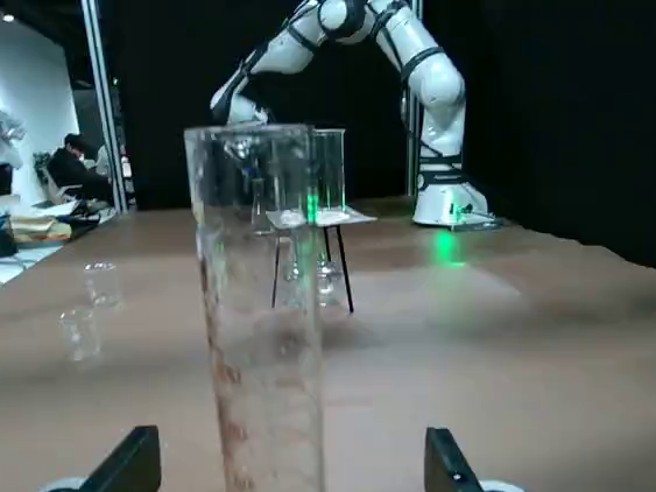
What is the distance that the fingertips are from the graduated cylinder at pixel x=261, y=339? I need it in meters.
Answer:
About 0.053 m straight-line.
